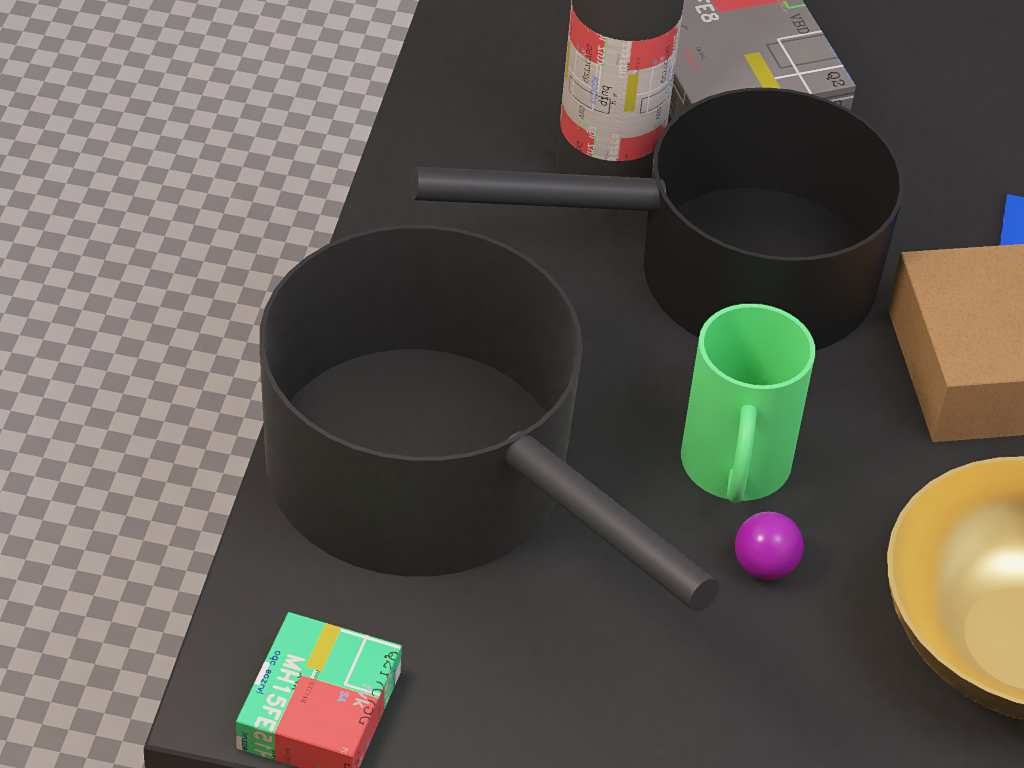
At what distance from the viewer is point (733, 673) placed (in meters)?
1.63

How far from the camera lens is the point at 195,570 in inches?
100.79

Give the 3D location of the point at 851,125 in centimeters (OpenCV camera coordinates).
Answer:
(23.5, -17.9, 184.4)

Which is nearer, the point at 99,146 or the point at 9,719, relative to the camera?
the point at 9,719

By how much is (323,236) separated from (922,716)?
138.7cm

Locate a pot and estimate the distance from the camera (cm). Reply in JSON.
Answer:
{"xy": [743, 198], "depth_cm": 190.8}

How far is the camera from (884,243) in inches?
70.17

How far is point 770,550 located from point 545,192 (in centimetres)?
28.8

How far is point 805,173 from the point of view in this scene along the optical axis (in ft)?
6.22

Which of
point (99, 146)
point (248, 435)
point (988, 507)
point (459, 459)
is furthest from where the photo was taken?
point (99, 146)

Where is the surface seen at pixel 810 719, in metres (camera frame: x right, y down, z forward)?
(0.180, 0.203, 1.609)

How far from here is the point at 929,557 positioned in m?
1.67

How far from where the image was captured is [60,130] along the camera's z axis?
296.4 centimetres

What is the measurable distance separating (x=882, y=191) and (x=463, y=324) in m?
0.31

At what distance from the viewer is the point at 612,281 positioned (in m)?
1.85

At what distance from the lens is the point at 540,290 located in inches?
66.95

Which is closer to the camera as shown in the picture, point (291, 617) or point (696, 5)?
point (291, 617)

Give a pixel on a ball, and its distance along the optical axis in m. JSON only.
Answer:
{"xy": [769, 545], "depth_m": 1.650}

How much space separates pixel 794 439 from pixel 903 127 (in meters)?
0.37
